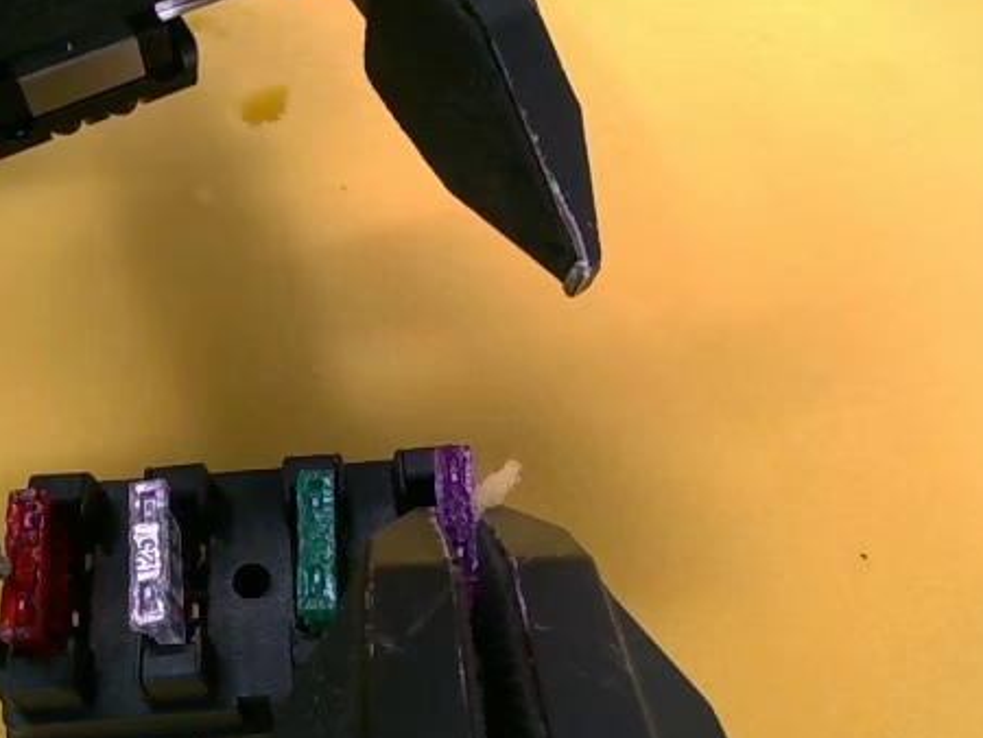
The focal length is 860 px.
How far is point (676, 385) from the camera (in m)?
0.152
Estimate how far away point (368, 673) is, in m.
0.066
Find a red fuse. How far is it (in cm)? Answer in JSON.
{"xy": [36, 605], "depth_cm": 10.9}
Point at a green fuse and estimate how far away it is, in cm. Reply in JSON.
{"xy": [317, 522], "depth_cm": 12.1}
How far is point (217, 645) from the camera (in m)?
0.118
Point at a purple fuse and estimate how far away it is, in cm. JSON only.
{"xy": [457, 518], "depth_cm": 10.2}
